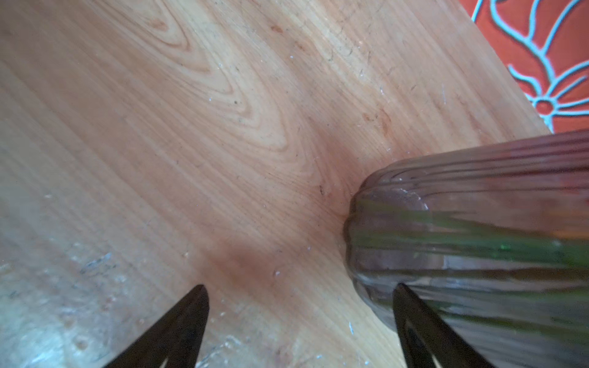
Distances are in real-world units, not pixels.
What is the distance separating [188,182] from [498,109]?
0.354 m

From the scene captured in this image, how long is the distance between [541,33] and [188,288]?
47.0 centimetres

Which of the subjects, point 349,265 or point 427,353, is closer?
point 427,353

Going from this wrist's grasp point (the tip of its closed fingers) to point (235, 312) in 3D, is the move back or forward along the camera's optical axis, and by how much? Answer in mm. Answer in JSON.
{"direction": "forward", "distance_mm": 18}

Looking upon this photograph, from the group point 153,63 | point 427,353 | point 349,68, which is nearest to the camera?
point 427,353

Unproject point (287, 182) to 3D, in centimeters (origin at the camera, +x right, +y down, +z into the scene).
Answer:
(-0.8, 0.3, 13.8)

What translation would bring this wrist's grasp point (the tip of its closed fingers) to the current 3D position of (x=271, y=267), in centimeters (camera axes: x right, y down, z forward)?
(-1.6, 0.0, 2.9)

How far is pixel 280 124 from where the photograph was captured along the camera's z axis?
14.4 centimetres

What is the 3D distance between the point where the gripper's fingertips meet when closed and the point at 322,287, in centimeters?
4.4

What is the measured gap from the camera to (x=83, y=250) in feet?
0.311

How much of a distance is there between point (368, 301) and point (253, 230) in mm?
79

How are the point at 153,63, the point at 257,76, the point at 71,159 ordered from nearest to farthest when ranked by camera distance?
the point at 71,159 < the point at 153,63 < the point at 257,76

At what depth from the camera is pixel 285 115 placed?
14.7 cm

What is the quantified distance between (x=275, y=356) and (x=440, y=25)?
1.150ft

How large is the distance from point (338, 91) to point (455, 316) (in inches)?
5.89

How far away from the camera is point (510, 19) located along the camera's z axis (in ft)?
0.916

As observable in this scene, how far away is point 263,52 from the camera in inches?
5.93

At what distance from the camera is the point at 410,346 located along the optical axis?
0.081 meters

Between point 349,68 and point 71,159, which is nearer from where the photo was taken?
point 71,159

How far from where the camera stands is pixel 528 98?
1.020 ft

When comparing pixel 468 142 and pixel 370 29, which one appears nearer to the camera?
pixel 370 29

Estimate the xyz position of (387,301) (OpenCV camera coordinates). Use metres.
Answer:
(0.046, 0.062, 0.109)

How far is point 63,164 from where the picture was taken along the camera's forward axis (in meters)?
0.098

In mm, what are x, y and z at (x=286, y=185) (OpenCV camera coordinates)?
(-8, 5, 137)

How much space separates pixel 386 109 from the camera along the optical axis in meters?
0.186

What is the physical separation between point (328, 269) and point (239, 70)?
5.44 inches

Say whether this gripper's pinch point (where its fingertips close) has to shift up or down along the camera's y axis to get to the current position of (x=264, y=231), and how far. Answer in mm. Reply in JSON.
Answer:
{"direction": "up", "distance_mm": 20}
